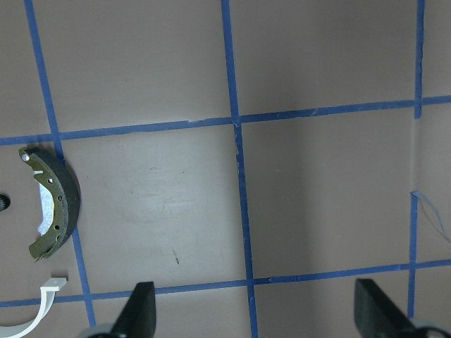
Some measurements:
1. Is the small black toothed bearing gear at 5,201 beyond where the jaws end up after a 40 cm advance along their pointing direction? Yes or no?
No.
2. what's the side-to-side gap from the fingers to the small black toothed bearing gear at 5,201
Left by 321 mm.
